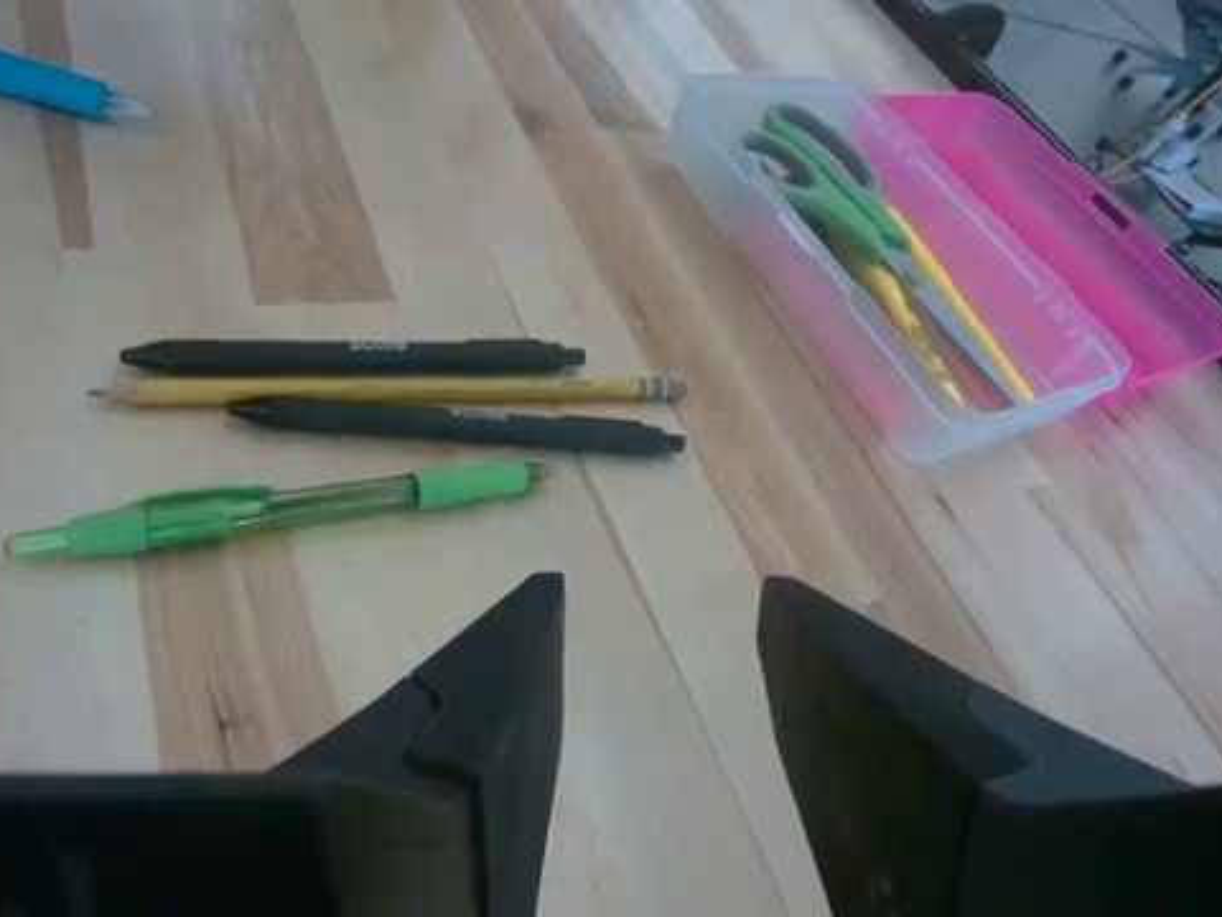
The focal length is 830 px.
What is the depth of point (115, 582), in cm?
20.0
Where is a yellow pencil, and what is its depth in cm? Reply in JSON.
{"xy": [383, 390], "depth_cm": 25.8}
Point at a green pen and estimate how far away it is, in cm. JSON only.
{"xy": [281, 510], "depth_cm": 22.0}
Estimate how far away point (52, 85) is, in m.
0.278
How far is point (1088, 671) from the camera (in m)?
0.300
